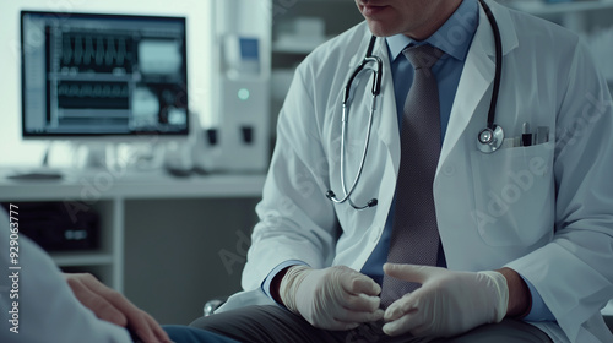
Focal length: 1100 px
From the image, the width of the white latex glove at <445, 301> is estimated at 0.10m.
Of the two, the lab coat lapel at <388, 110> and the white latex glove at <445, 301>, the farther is the lab coat lapel.
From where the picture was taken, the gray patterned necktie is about 1.80m away.
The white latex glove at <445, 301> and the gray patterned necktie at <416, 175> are 0.27m apart.
